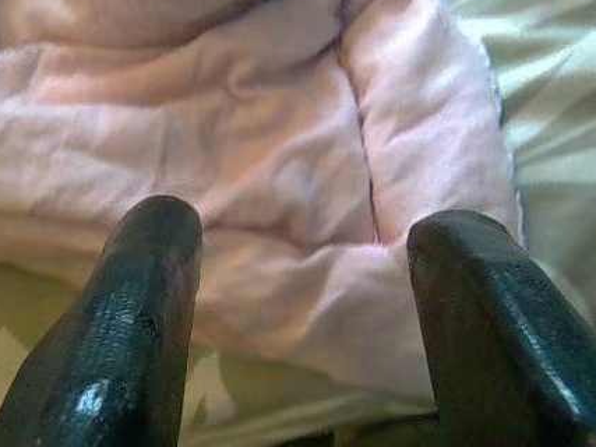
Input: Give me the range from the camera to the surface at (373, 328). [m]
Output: 0.175 meters
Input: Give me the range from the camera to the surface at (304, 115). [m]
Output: 0.182 meters
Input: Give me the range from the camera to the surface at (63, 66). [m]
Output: 0.172 meters
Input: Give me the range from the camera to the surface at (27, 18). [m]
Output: 0.176 meters
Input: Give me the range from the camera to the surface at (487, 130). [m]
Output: 0.189 meters
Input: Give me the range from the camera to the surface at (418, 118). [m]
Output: 0.186 meters
